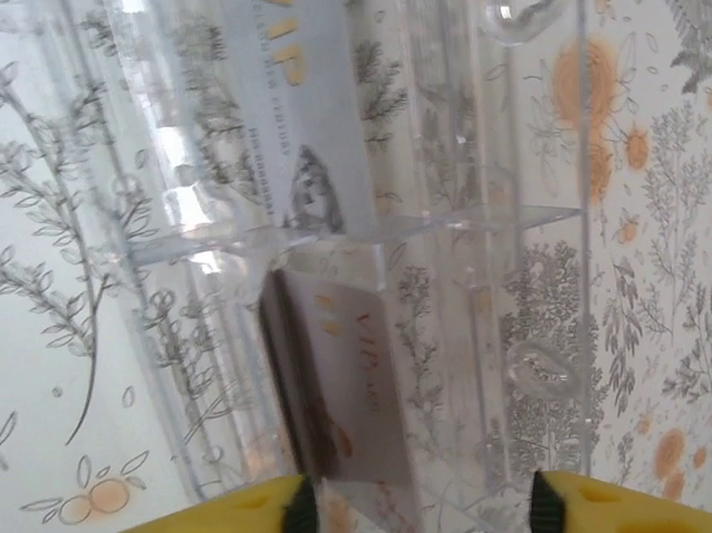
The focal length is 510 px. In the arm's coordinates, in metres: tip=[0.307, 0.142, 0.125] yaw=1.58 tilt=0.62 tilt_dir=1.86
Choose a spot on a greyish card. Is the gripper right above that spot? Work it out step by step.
Greyish card: at (289, 48)
Spot straight below the gripper: (243, 336)
Gap right in the image ≈ 0.002 m
Gap up in the image ≈ 0.084 m
Image right, in the arm's axes = (cos(yaw), sin(yaw)) = (cos(1.58), sin(1.58)) = (-0.009, 1.000)
Image up, in the arm's axes = (-sin(yaw), cos(yaw)) = (-1.000, -0.009)
Move = gap right * image right + gap up * image up = 0.002 * (-0.009, 1.000) + 0.084 * (-1.000, -0.009) = (-0.084, 0.001) m
Goal = tip + move = (0.307, 0.142) + (-0.084, 0.001) = (0.223, 0.143) m
Length of the move = sqrt((-0.084)^2 + 0.001^2) = 0.084 m
Lined up (within 0.02 m)? 0.084 >= 0.02, so no
